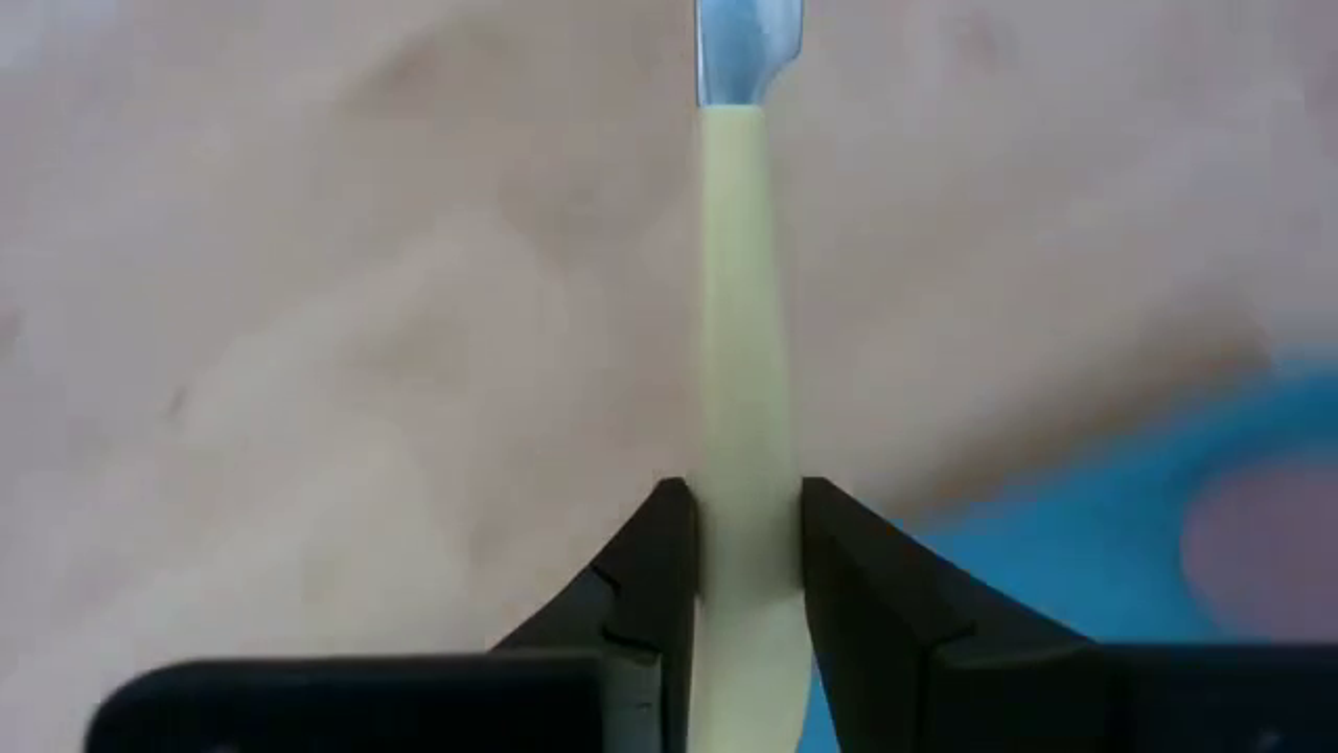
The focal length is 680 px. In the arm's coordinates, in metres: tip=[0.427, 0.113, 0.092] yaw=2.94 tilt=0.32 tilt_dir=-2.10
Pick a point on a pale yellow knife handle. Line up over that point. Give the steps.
Pale yellow knife handle: pixel (736, 314)
Where the gripper would land: (737, 501)
Offset right in the picture: about -0.001 m
Offset up in the picture: about 0.029 m
Picture right, in the arm's axes = (cos(yaw), sin(yaw)) = (cos(2.94), sin(2.94)) = (-0.980, 0.200)
Picture up, in the arm's axes = (-sin(yaw), cos(yaw)) = (-0.200, -0.980)
Move = offset right * picture right + offset up * picture up = -0.001 * (-0.980, 0.200) + 0.029 * (-0.200, -0.980) = (-0.005, -0.029) m
Goal = tip + move = (0.427, 0.113) + (-0.005, -0.029) = (0.422, 0.084) m
Length of the move = sqrt((-0.005)^2 + (-0.029)^2) = 0.029 m
Already lined up (within 0.02 m)? 0.029 >= 0.02, so no
